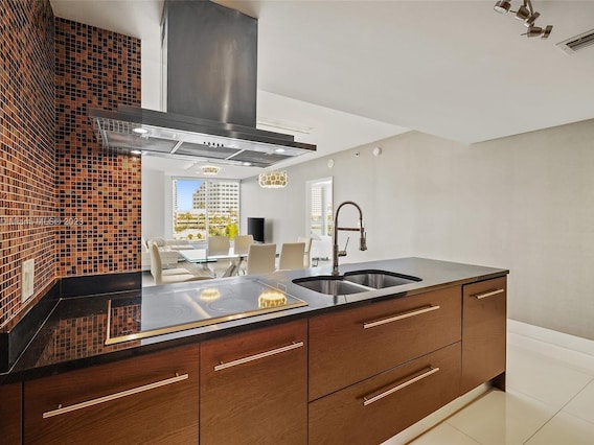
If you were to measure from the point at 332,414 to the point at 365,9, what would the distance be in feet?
6.12

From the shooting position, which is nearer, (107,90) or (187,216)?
(107,90)

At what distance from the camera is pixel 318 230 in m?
6.82

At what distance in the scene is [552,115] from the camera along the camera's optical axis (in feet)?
9.27

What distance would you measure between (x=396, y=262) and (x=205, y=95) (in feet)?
6.39

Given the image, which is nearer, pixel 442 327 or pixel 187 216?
pixel 442 327

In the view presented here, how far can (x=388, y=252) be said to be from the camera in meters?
4.97

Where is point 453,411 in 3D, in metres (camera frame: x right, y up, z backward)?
(1.02, -1.23, -2.05)

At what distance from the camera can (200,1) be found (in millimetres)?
1468

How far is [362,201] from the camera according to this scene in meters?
5.42

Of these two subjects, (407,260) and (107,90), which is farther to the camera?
(407,260)

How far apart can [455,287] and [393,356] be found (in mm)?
628

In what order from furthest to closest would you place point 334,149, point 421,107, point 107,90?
point 334,149 > point 421,107 > point 107,90

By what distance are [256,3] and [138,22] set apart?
62 cm

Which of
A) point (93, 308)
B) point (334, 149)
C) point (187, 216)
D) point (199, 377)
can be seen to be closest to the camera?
point (199, 377)

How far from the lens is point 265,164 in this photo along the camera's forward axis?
2020mm

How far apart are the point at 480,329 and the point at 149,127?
227 cm

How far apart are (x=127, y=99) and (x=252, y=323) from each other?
4.49ft

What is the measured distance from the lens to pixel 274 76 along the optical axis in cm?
219

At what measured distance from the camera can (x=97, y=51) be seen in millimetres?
1537

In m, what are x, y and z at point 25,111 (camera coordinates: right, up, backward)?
(-0.94, 0.39, -1.02)

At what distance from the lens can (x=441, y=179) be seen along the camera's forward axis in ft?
13.9

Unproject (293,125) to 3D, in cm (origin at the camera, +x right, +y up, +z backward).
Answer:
(-6, 130, -413)
